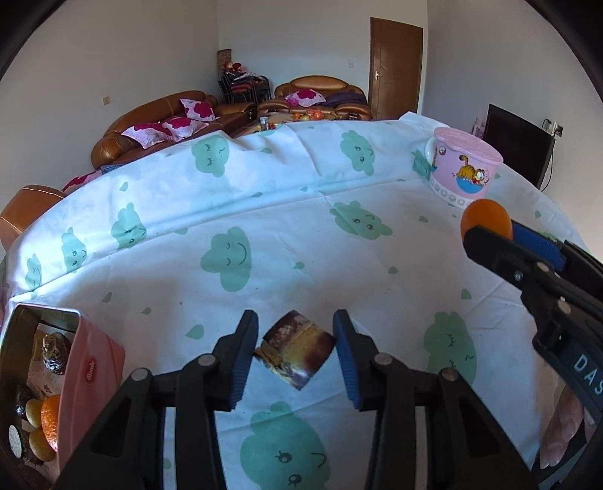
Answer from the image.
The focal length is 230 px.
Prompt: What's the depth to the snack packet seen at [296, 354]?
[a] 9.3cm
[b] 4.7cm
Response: a

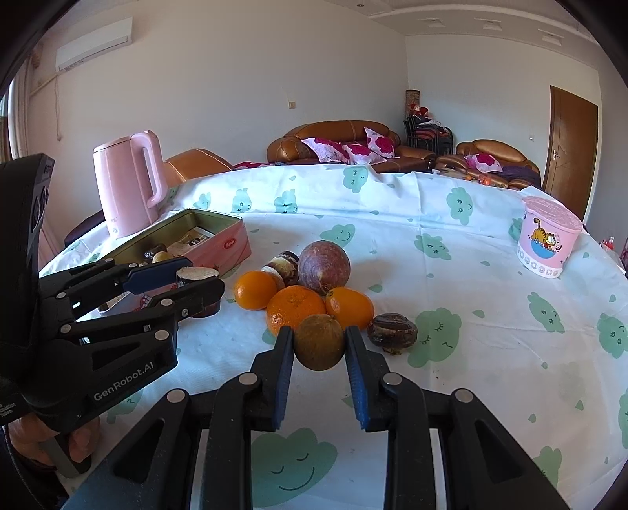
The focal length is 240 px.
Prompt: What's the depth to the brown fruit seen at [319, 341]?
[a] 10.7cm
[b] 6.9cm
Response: a

